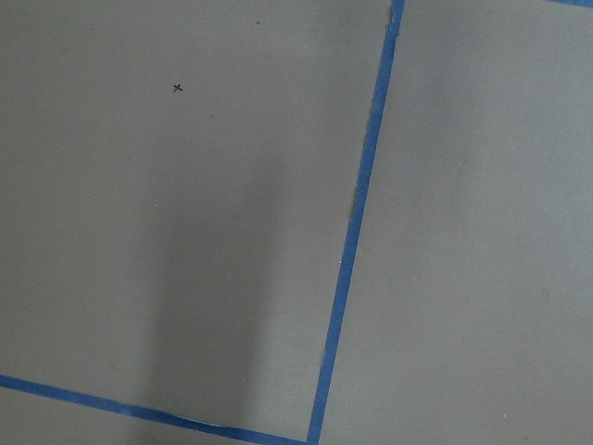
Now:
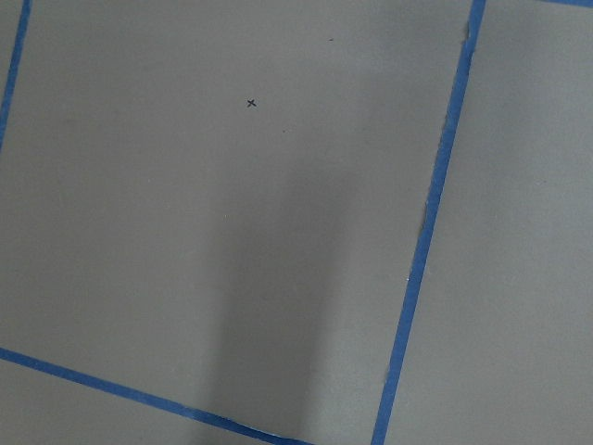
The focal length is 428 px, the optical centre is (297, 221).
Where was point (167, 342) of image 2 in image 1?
[98, 339]
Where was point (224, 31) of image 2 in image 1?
[146, 13]
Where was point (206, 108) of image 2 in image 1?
[129, 94]
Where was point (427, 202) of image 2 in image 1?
[357, 185]
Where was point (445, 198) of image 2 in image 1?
[374, 181]
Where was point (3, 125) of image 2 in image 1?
out of view
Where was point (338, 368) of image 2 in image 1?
[275, 353]
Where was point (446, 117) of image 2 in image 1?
[372, 101]
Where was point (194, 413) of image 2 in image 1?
[129, 409]
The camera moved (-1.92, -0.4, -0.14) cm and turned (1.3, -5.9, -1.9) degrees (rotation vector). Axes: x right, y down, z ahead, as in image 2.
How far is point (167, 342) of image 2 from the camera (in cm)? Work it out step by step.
Match in image 1: (98, 339)
Lens distortion: small
Without the rotation = (98, 339) rotated by (-1.3, 5.9, 1.9) degrees = (145, 339)
Disparity in x = 145 - 167 = -22 px
Pixels from centre = 145 - 297 = -152 px
Depth = (focal length * move right - pixels from centre * move ahead) / disparity = (428 * (-1.92) - (-152) * (-0.14)) / (-22) = (-821.76 - 21.28) / (-22) = -843.04 / (-22) = 38.3 cm
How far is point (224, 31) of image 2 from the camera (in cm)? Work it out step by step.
Match in image 1: (146, 13)
Lens distortion: small
Without the rotation = (146, 13) rotated by (-1.3, 5.9, 1.9) degrees = (202, 27)
Disparity in x = 202 - 224 = -22 px
Pixels from centre = 202 - 297 = -95 px
Depth = (focal length * move right - pixels from centre * move ahead) / disparity = (428 * (-1.92) - (-95) * (-0.14)) / (-22) = (-821.76 - 13.3) / (-22) = -835.06 / (-22) = 38.0 cm
